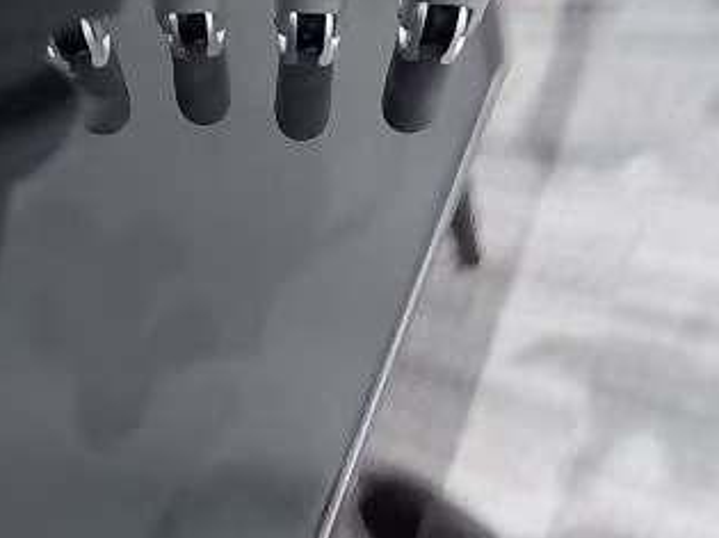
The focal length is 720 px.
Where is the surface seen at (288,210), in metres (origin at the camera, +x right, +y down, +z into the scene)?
(-0.029, -0.023, 0.288)

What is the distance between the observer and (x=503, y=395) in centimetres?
65.4

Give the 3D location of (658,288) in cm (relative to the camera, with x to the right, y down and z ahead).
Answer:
(25.0, 1.7, 65.8)

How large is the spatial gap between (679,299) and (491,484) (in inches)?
8.68

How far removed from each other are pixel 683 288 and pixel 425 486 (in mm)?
275

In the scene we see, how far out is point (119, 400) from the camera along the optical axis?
22.4 centimetres

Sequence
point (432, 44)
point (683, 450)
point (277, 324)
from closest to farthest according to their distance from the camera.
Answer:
point (432, 44) < point (277, 324) < point (683, 450)

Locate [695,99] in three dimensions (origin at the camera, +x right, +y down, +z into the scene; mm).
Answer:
(304, -156, 722)

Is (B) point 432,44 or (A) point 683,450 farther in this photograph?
(A) point 683,450

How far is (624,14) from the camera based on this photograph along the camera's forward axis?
78.4 cm

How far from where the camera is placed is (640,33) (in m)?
0.769

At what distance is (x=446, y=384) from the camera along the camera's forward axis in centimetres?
67.3

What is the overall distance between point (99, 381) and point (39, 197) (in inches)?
2.57

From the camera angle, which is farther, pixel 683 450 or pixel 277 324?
pixel 683 450

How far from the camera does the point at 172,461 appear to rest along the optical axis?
257 mm

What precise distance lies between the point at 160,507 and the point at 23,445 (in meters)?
0.078

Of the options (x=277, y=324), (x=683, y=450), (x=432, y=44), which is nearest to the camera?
(x=432, y=44)

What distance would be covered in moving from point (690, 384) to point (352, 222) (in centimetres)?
40.0

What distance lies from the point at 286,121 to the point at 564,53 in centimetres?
69.0

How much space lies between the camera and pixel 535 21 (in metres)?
0.815

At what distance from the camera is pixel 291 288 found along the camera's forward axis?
1.000ft

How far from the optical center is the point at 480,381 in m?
0.665
